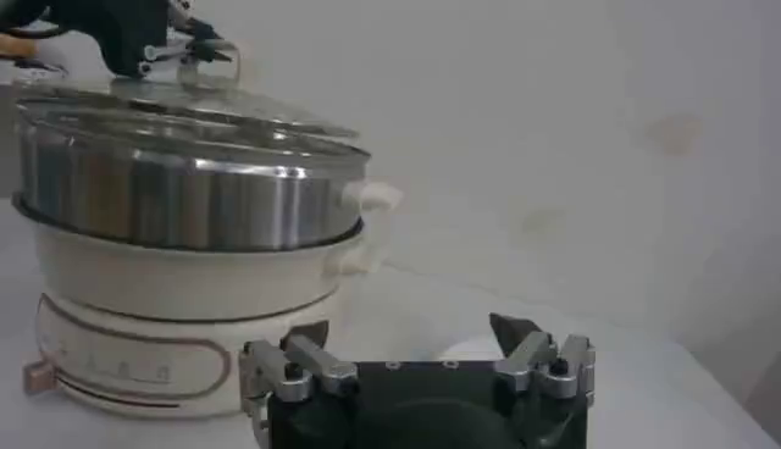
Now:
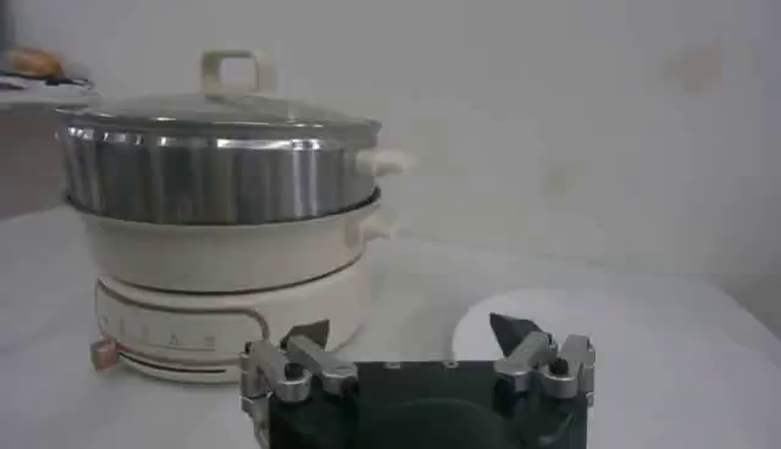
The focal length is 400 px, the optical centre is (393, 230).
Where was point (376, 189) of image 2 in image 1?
[358, 223]
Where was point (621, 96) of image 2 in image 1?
[604, 149]
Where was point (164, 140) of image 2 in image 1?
[137, 154]
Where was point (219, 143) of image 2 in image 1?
[197, 163]
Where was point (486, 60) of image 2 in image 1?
[477, 99]
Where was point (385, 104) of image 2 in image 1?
[373, 130]
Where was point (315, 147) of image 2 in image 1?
[301, 175]
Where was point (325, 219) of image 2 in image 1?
[304, 251]
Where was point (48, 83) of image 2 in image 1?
[17, 65]
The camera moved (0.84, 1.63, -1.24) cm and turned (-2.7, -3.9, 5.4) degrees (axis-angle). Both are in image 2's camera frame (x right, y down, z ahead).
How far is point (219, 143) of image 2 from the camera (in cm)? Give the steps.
In image 1: (197, 163)
Lens distortion: small
Without the rotation = (197, 163) rotated by (2.7, 3.9, -5.4) degrees = (222, 163)
Parallax in y = 163 − 143 = 20 px
Pixels from centre = 163 − 230 = -67 px
Depth = (focal length × move down − pixels from centre × move ahead) ÷ parallax = (400 × 1.63 − (-67) × (-1.24)) ÷ 20 = (652 − 83.08) ÷ 20 = 568.92 ÷ 20 = 28.4 cm
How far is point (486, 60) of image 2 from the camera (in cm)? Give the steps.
In image 1: (477, 99)
Lens distortion: small
Without the rotation = (477, 99) rotated by (2.7, 3.9, -5.4) degrees = (493, 67)
Parallax in x = 493 − 486 = 7 px, too small to triangulate
Depth ≈ 65.1 cm
